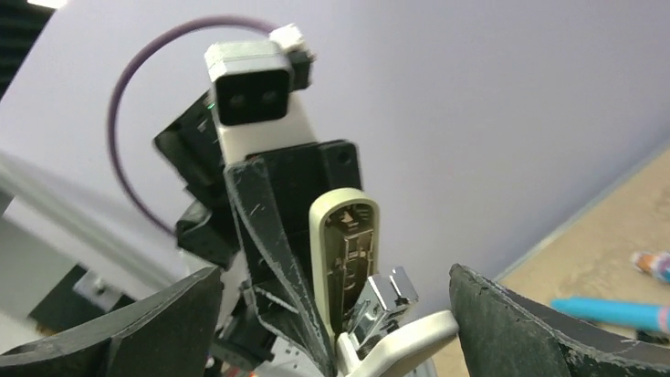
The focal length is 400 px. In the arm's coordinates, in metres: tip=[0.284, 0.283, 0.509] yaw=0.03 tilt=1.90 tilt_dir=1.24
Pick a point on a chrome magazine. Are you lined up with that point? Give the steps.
Chrome magazine: pixel (383, 299)
Where the gripper would land, going straight down: (366, 324)
Offset right in the image: about 0.014 m
Offset up in the image: about -0.006 m (measured parallel to the ground, though from here the point appears above the landing spot)
Image right, in the arm's axes = (cos(yaw), sin(yaw)) = (cos(0.03), sin(0.03)) = (1.000, 0.030)
Image up, in the arm's axes = (-sin(yaw), cos(yaw)) = (-0.030, 1.000)
Move = offset right * image right + offset up * image up = 0.014 * (1.000, 0.030) + (-0.006) * (-0.030, 1.000) = (0.014, -0.006) m
Goal = tip + move = (0.284, 0.283) + (0.014, -0.006) = (0.298, 0.277) m
Distance to move = sqrt(0.014^2 + (-0.006)^2) = 0.015 m
Lined up (within 0.02 m)? 0.015 < 0.02, so yes
